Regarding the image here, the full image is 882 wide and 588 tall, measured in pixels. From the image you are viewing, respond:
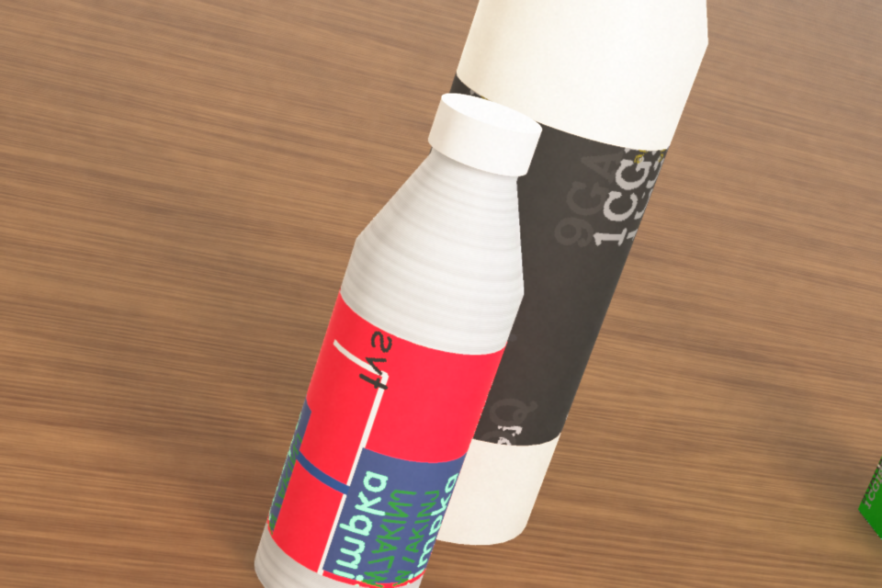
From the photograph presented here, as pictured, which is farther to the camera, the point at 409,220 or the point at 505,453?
the point at 505,453

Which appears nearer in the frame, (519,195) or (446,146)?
(446,146)

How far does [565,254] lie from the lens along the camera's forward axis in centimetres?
52.5

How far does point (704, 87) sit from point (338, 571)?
1238 millimetres

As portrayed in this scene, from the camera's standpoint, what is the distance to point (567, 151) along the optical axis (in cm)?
51.1

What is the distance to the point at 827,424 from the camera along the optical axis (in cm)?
80.0

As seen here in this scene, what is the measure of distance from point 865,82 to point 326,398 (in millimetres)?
1758

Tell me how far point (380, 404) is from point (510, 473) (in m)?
0.107

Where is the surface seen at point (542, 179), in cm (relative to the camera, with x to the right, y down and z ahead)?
(3.2, -3.6, 51.5)

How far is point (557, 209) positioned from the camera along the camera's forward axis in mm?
518

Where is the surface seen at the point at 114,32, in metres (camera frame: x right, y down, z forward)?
(-0.219, -0.175, 1.081)

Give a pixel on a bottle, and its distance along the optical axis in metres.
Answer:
(405, 363), 0.458 metres

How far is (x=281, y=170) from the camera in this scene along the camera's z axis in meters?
0.908

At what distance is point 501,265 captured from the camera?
458 mm

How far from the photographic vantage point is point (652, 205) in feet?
3.634

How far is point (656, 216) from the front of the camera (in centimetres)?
108.2

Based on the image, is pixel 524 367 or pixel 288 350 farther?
pixel 288 350

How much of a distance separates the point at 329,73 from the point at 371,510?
2.414 feet
